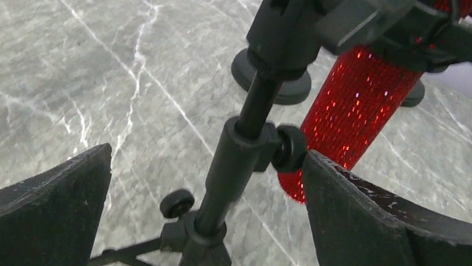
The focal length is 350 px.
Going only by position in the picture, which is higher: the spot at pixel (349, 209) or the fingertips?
the fingertips
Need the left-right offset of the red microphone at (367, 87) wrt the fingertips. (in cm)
right 7.6 centimeters
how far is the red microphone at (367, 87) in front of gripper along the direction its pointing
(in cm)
approximately 3.4 centimeters
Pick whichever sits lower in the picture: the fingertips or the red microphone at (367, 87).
the fingertips
